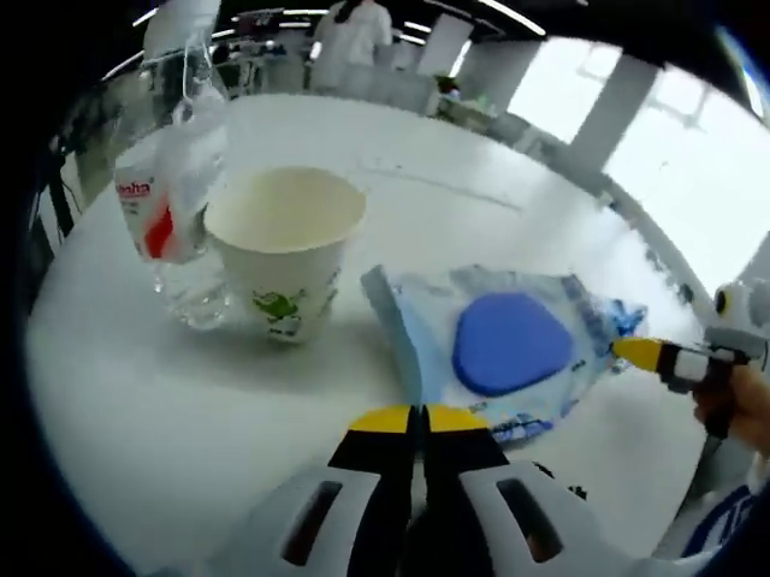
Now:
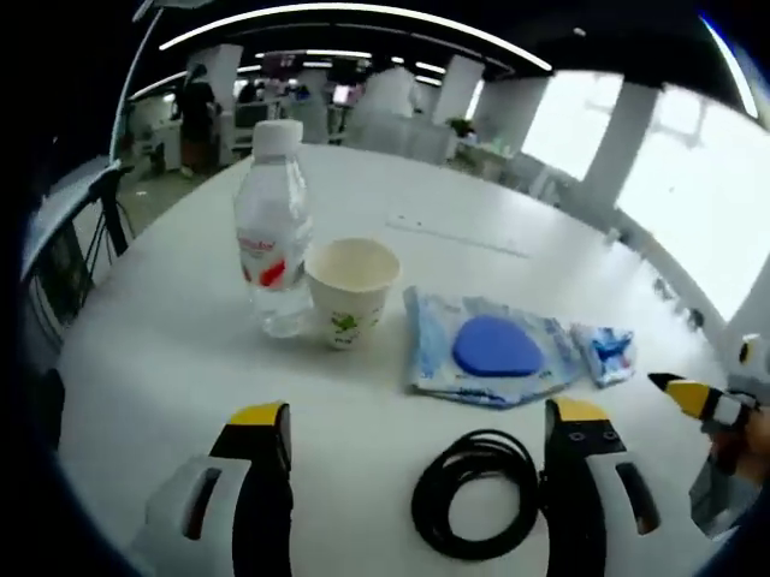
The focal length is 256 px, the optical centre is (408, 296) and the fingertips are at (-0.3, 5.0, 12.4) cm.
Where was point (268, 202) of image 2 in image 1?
[148, 114]
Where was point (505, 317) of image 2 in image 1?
[515, 289]
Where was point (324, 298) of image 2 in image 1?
[240, 271]
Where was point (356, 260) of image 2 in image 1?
[295, 200]
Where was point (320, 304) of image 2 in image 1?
[240, 280]
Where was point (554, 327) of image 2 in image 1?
[576, 290]
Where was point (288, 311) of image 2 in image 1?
[198, 292]
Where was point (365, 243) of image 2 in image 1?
[311, 173]
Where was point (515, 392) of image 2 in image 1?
[552, 404]
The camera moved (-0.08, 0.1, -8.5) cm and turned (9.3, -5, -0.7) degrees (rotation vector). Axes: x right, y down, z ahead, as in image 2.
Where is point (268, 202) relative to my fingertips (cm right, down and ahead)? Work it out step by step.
Same point in image 1: (148, 114)
Lens distortion: too large to triangulate
Depth by eye ≈ 13.5 cm
Right of the camera ≈ -8.8 cm
Down from the camera ≈ -5.9 cm
From the fingertips = (right, down, depth) - fingertips = (-8.8, -5.9, 13.5) - (-0.3, 5.0, 12.4) = (-8.5, -10.9, 1.1) cm
If I closed now, would that point be between the fingertips? no
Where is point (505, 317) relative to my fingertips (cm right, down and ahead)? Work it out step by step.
Same point in image 1: (515, 289)
Lens distortion: small
Corrected for the turn = (515, 289) rotated by (-9.3, 5, 0.7) degrees = (543, 333)
Parallax in x = 543 - 505 = 38 px
Pixels from centre = 543 - 408 = 135 px
Depth = (focal length × move right - pixels from centre × move ahead) / parallax = (256 × (-0.08) - 135 × (-8.5)) / 38 = (-20.48 - (-1147.5)) / 38 = 1127.02 / 38 = 29.7 cm
Right of the camera ≈ 11.9 cm
Down from the camera ≈ 2.7 cm
From the fingertips = (right, down, depth) - fingertips = (11.9, 2.7, 29.7) - (-0.3, 5.0, 12.4) = (12.2, -2.3, 17.3) cm
If I closed now, would that point be between the fingertips? no
